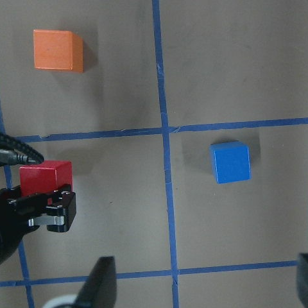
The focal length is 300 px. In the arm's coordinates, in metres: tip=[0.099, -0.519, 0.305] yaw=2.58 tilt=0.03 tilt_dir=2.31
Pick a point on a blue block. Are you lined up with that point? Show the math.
Blue block: at (231, 162)
Spot straight below the gripper: (184, 167)
Gap right in the image ≈ 0.063 m
Gap up in the image ≈ 0.014 m
Image right, in the arm's axes = (cos(yaw), sin(yaw)) = (cos(2.58), sin(2.58)) = (-0.846, 0.533)
Image up, in the arm's axes = (-sin(yaw), cos(yaw)) = (-0.533, -0.846)
Move = gap right * image right + gap up * image up = 0.063 * (-0.846, 0.533) + 0.014 * (-0.533, -0.846) = (-0.061, 0.022) m
New position = tip + move = (0.099, -0.519) + (-0.061, 0.022) = (0.038, -0.497) m
Length of the move = sqrt((-0.061)^2 + 0.022^2) = 0.065 m
Lined up (within 0.02 m)? 0.065 >= 0.02, so no
